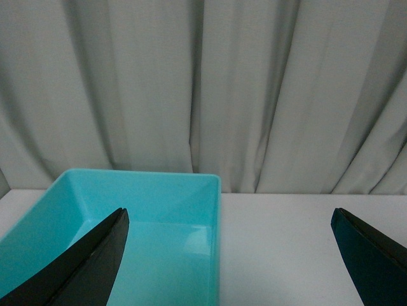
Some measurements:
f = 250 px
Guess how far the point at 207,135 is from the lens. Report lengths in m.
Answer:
Its depth is about 0.421 meters.
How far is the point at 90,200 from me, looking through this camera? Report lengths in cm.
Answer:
Somewhere near 41.8 centimeters.
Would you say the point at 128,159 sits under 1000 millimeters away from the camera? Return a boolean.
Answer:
True
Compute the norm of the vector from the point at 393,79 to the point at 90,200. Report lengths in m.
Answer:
roughly 0.511 meters
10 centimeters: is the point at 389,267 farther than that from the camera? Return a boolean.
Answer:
False
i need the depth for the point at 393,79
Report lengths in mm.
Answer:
I'd estimate 377 millimeters.
